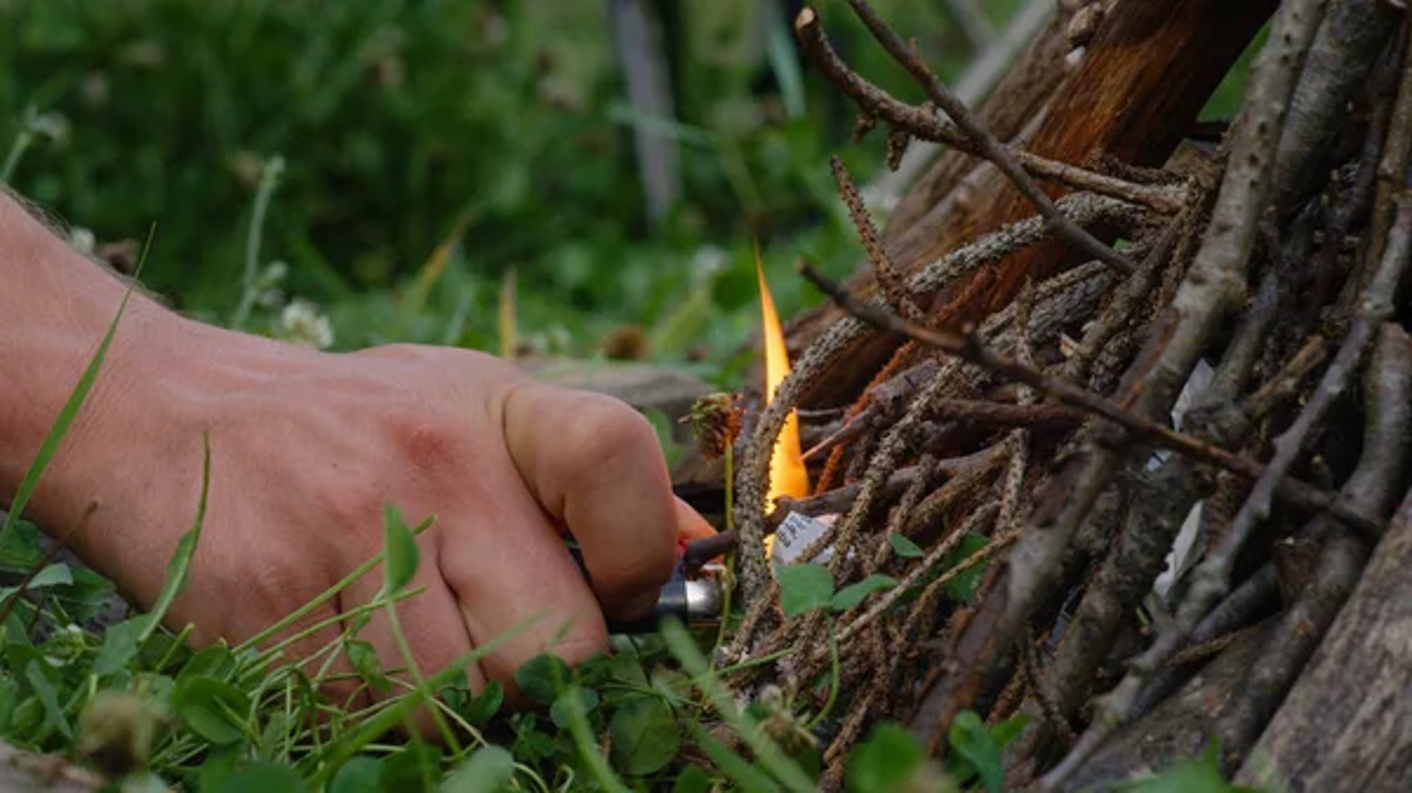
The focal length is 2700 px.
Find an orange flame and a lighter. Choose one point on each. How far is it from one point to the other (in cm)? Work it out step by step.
Orange flame: at (775, 372), depth ≈ 66.0 cm
Lighter: at (674, 598), depth ≈ 62.1 cm
Difference across the image ≈ 5.8 cm
Depth difference = 66.0 - 62.1 = 3.9 cm
Distance = √(difference across the image² + depth difference²) = √(5.8² + 3.9²) = 7.0 cm
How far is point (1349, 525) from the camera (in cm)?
51.4
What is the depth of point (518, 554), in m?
0.60
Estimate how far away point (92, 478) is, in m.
0.63
